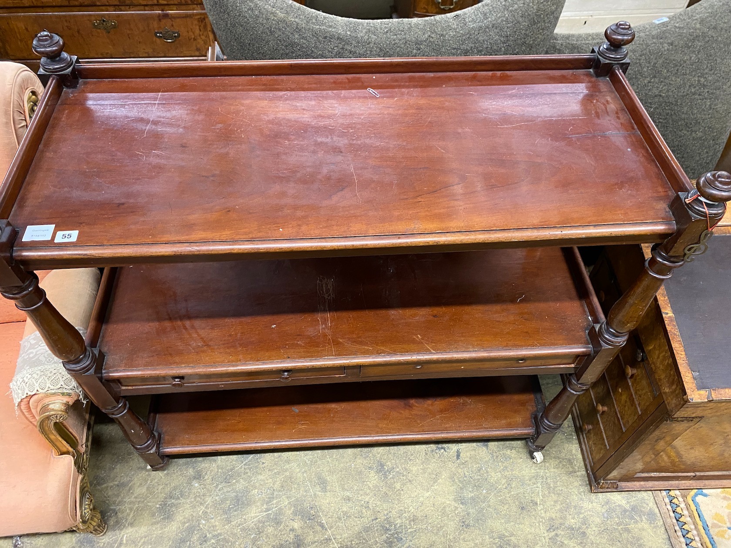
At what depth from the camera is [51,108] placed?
93 centimetres

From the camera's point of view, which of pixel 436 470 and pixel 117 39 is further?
pixel 117 39

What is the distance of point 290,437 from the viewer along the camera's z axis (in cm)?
134

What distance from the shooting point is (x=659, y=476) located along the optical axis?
1.37m

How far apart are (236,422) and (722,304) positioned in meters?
1.22

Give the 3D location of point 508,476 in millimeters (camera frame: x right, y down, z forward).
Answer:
(405, 575, 1429)

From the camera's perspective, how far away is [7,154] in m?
1.16

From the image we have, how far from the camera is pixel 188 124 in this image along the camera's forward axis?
0.92 meters

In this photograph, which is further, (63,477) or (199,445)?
(199,445)

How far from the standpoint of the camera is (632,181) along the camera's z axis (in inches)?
33.5

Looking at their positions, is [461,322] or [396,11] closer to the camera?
[461,322]

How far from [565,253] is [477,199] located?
1.59 ft

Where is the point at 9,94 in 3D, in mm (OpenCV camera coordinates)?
(-787, -397, 1109)

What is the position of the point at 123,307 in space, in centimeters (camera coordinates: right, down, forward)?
(-53, 7, 110)

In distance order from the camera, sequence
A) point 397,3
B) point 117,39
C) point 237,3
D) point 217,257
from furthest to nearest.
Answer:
point 397,3
point 117,39
point 237,3
point 217,257

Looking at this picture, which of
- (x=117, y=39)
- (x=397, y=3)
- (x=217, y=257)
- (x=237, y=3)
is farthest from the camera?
(x=397, y=3)

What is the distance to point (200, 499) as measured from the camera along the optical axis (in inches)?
54.1

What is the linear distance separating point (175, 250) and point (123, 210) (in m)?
0.13

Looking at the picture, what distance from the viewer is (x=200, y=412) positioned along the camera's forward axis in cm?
137

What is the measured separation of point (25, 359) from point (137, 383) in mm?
230

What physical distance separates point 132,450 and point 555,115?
140 cm

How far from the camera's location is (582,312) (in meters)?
1.12

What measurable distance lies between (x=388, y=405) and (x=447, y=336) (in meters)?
0.40
